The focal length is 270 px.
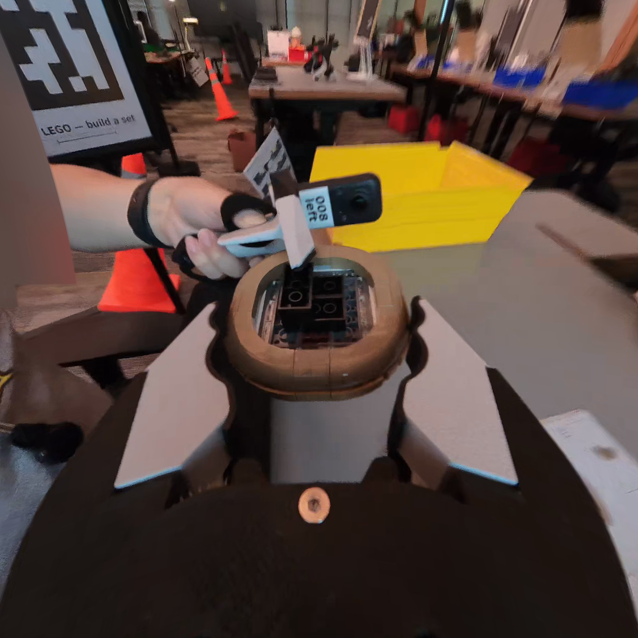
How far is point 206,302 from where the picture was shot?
0.319 metres

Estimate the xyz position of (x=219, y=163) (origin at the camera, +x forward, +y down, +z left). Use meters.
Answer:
(2.854, -1.653, 1.058)

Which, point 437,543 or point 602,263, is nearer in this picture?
point 437,543

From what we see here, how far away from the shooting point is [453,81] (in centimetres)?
255.7

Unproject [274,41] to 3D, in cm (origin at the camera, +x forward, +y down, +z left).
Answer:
(313.3, -324.6, 51.5)

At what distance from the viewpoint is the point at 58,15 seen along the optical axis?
42.1cm

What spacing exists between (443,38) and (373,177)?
321.0cm

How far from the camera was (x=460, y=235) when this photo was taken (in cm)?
44.5

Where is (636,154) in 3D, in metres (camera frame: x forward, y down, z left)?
(1.936, -1.191, -2.294)

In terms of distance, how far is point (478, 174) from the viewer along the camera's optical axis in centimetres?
47.3

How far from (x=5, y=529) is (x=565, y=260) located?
699 mm

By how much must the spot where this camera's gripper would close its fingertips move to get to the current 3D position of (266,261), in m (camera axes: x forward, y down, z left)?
(0.006, -0.021, 0.030)

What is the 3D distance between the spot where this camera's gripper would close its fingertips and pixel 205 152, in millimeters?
3782

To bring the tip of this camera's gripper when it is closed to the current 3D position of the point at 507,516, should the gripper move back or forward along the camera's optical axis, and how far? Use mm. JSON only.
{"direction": "back", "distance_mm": 101}

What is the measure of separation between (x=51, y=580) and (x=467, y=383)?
99 mm

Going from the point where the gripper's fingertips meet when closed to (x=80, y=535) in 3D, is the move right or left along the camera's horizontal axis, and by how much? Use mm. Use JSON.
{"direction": "left", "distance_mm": 43}

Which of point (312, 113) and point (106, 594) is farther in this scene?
point (312, 113)

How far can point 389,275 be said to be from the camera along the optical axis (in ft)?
0.477

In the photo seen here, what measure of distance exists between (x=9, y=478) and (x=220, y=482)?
23.0 centimetres

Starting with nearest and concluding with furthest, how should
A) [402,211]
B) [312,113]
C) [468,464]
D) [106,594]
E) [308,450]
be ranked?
1. [106,594]
2. [468,464]
3. [308,450]
4. [402,211]
5. [312,113]

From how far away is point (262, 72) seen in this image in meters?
1.532

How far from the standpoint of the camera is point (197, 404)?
0.075m

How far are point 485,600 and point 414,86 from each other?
5012 mm

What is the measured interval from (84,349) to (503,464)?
52.9 centimetres

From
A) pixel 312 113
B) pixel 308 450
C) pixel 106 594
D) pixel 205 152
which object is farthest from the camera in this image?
pixel 205 152

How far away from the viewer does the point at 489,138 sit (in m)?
2.635

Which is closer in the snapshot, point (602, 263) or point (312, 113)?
point (602, 263)
